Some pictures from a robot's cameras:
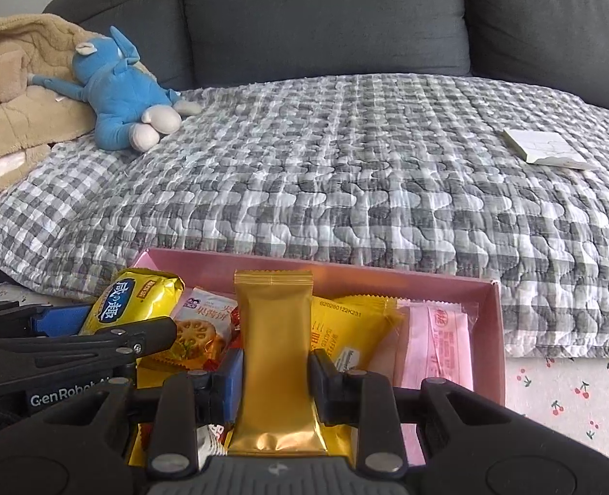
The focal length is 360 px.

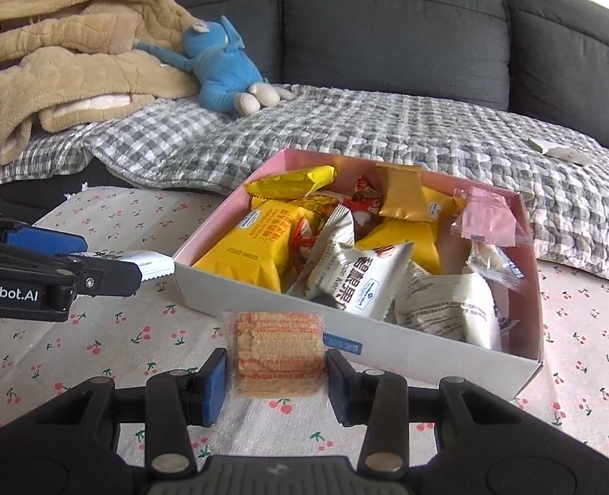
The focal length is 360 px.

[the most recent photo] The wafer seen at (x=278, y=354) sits 13.4 centimetres from the camera.
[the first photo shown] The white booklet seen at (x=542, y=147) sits 30.4 centimetres from the camera.
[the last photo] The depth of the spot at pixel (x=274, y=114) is 57.8 centimetres.
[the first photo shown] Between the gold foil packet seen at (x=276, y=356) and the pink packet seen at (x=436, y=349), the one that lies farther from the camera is the pink packet.
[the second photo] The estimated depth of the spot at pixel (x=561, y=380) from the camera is 20.4 centimetres.
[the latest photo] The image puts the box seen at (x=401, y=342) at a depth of 20.0 centimetres.
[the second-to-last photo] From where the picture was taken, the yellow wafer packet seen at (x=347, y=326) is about 19.5 centimetres away.
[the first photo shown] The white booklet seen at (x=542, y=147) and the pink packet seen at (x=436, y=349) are 28.1 centimetres apart.
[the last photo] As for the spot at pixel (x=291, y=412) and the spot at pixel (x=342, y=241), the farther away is the spot at pixel (x=342, y=241).
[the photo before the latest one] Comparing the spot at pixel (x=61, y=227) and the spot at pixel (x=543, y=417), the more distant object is the spot at pixel (x=61, y=227).
